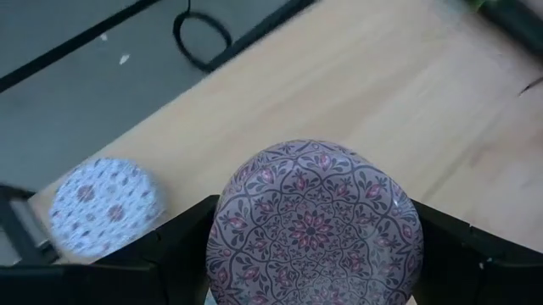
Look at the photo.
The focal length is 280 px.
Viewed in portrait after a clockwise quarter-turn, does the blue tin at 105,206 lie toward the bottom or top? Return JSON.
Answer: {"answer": "top"}
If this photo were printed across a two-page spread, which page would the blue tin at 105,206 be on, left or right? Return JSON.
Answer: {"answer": "left"}
